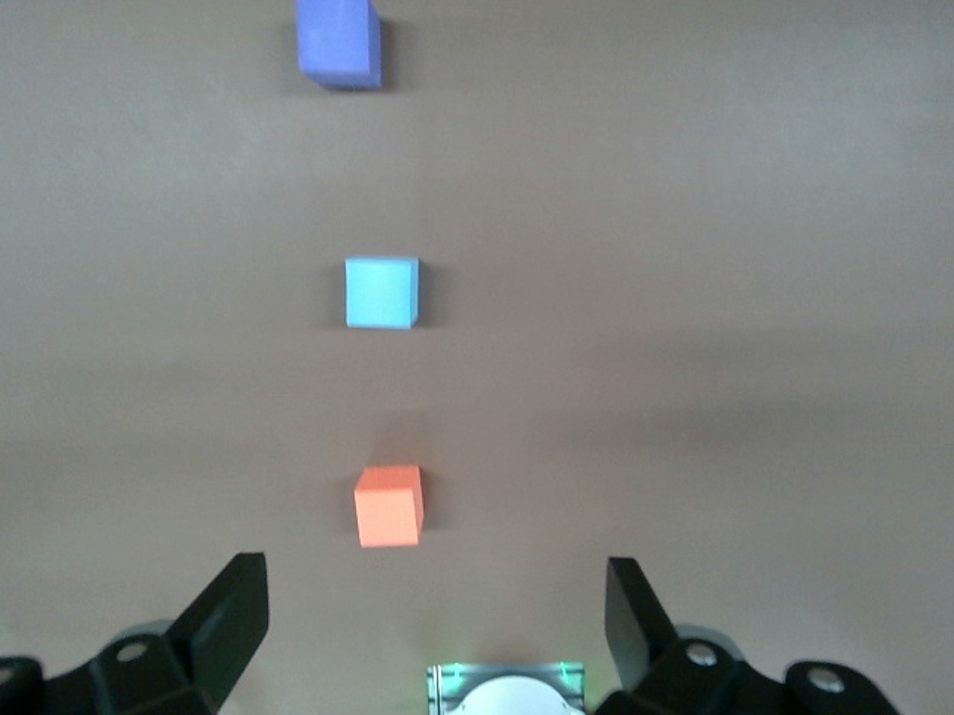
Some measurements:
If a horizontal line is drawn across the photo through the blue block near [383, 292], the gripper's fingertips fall below it.
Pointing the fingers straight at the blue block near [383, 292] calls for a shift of 7.5 cm left and 7.8 cm up.
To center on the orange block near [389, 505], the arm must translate left.
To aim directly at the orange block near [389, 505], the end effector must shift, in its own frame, down.
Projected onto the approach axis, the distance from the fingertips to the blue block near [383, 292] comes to 38.1 cm.
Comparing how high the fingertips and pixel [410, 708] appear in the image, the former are higher.
